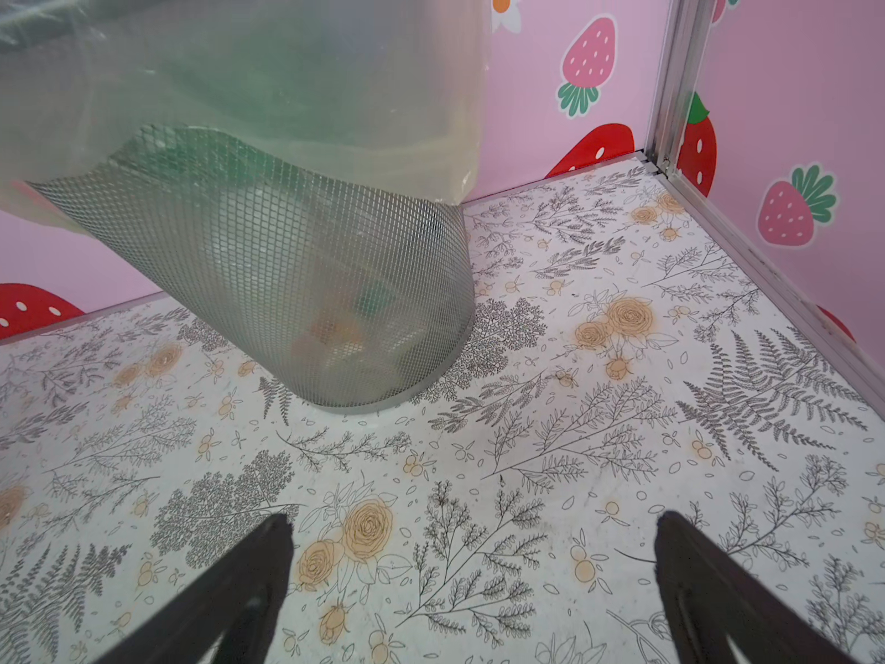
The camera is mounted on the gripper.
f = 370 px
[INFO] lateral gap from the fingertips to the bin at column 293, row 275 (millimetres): left by 96
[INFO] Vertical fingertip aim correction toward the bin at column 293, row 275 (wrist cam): up
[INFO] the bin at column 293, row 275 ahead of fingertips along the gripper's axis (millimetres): 131
